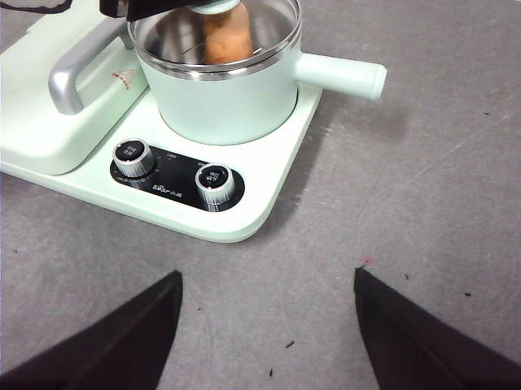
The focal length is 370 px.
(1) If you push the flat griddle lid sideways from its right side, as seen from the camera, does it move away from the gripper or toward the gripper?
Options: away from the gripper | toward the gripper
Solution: away from the gripper
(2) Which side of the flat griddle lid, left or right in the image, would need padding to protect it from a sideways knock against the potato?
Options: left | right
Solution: right
